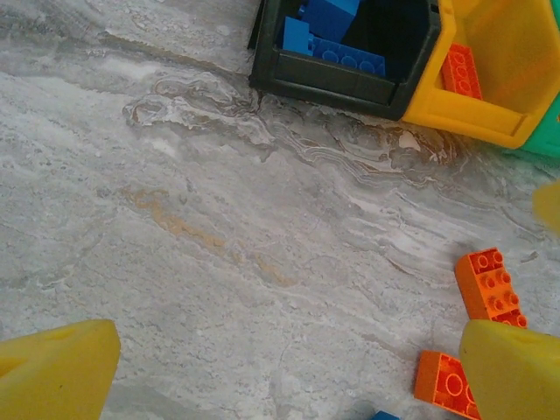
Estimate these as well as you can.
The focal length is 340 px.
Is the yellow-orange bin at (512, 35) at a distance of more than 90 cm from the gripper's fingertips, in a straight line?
no
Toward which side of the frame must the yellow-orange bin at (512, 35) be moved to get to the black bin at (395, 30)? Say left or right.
left
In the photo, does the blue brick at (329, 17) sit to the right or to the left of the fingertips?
right
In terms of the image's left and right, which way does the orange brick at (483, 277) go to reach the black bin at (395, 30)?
left
